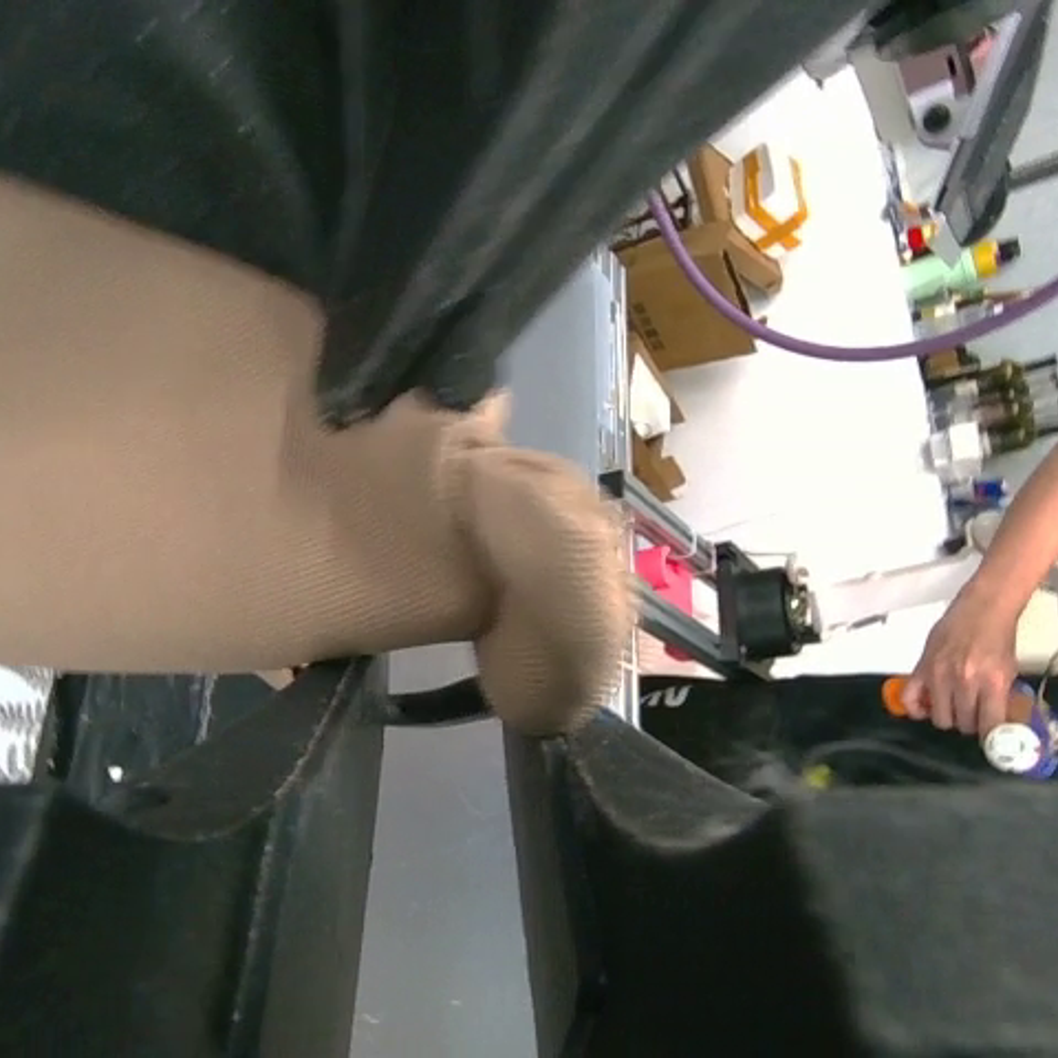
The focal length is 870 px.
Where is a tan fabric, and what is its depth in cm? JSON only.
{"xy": [98, 375], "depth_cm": 11.2}
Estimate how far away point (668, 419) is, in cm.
217.0
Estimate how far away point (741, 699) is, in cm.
104.7
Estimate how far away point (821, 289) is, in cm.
233.5
